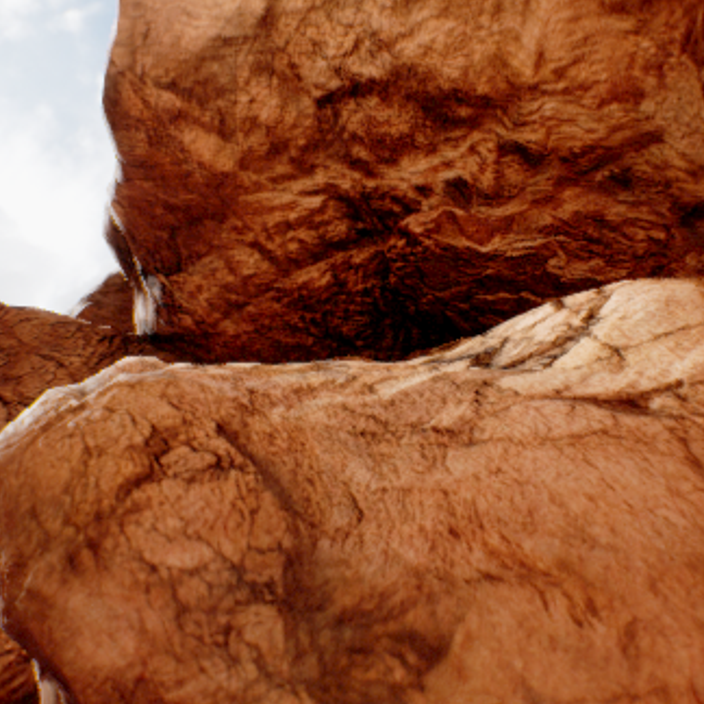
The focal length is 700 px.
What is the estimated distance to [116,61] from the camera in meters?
16.8

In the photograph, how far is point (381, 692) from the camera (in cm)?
419

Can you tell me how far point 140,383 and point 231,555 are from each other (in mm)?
2050

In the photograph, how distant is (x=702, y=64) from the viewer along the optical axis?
14418 millimetres

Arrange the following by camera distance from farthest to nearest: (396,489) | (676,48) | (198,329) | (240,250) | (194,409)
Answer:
(198,329)
(240,250)
(676,48)
(194,409)
(396,489)

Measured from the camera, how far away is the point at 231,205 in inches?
745

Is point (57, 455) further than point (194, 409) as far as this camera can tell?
No

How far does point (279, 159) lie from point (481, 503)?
572 inches

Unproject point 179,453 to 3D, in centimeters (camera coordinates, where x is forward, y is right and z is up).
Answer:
(574, -136, -79)

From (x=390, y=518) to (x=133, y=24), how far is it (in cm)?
1554

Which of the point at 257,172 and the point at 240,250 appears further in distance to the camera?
the point at 240,250

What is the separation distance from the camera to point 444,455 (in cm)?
553

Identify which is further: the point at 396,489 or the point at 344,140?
the point at 344,140

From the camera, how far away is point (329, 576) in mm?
4946

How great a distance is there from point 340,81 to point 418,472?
42.8ft

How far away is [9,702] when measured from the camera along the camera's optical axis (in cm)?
1338

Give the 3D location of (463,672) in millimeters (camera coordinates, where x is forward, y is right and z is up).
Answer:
(4189, 676, -1881)

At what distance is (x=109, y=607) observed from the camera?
4788mm

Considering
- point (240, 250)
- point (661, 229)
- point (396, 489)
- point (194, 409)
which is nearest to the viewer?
point (396, 489)

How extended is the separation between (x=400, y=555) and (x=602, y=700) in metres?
1.52

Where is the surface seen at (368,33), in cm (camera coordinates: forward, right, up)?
(1526, 40, 719)

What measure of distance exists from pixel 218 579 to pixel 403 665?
146 cm

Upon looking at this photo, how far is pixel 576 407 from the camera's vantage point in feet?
19.2
